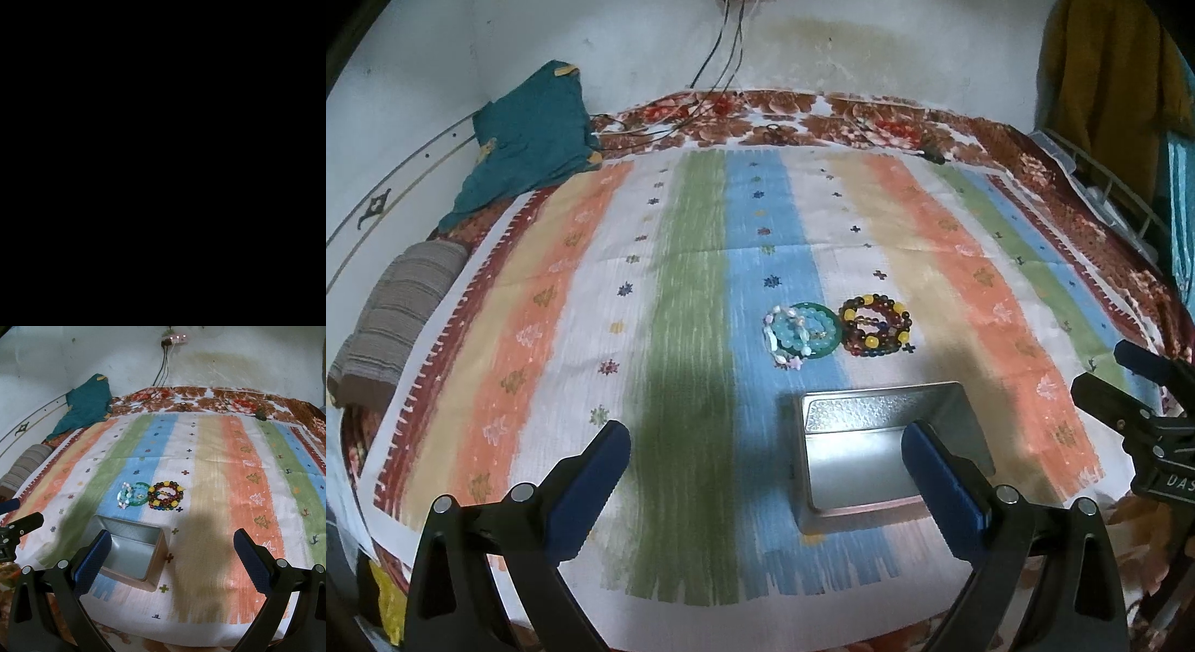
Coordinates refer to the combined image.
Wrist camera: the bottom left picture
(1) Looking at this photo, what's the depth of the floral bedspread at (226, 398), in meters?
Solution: That's 0.746 meters.
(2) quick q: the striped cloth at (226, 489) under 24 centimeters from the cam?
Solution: Nope
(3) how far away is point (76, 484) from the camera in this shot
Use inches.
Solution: Looks like 17.7 inches.
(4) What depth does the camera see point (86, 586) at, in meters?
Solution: About 0.067 meters.
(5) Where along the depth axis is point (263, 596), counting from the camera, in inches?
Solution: Approximately 6.8 inches.
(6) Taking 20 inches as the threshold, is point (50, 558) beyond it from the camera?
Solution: Nope
